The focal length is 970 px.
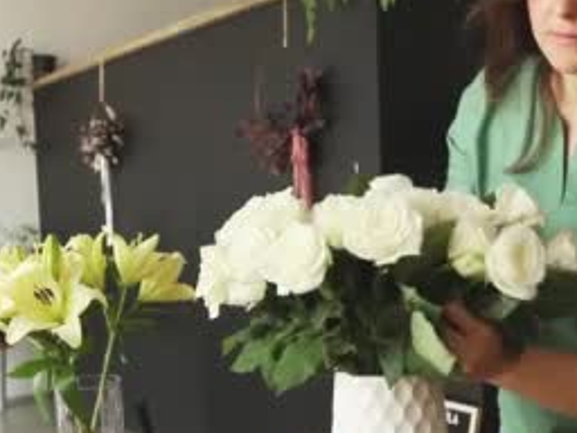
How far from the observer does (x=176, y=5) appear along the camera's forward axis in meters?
6.30

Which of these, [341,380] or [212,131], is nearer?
[341,380]

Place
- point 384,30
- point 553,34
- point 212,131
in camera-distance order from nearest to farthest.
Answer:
1. point 553,34
2. point 384,30
3. point 212,131

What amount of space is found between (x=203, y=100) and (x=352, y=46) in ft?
3.37

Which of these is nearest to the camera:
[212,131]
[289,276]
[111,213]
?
[289,276]

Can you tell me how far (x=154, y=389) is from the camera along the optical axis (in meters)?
4.50

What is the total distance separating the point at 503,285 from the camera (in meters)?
0.84

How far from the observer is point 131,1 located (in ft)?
20.1

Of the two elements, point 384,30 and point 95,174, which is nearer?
point 384,30

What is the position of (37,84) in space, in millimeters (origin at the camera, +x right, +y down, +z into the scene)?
(-1444, -755, 5688)

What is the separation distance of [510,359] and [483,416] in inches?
32.0

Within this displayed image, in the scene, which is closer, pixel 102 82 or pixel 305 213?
pixel 305 213

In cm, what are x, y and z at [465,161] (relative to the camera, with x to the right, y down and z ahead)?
(25, -8, 137)

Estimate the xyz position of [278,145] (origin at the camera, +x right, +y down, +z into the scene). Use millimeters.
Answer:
(-32, -229, 3171)

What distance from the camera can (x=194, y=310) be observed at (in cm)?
406

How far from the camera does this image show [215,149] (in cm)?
374

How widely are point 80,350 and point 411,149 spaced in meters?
1.90

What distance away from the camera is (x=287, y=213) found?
0.92 meters

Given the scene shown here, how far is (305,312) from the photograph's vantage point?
90 cm

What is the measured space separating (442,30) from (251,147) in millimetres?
870

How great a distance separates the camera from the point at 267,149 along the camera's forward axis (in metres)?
3.23

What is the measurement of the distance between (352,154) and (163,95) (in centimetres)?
143

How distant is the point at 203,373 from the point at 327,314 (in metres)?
3.20
